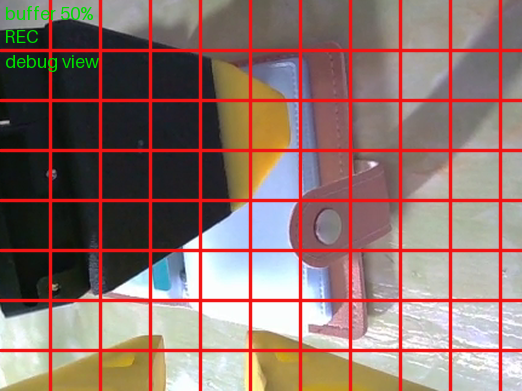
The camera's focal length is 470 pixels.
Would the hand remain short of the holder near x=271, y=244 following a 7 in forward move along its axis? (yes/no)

no

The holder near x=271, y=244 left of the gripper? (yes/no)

no

